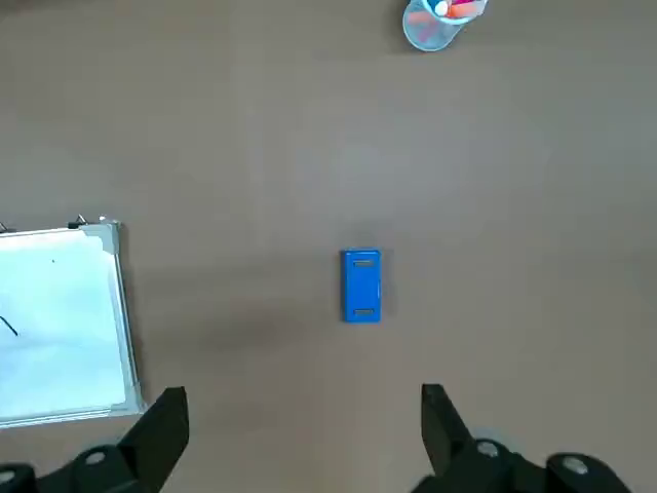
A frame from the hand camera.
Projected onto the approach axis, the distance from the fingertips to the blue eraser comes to 43.0 cm.
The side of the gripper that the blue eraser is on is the right.
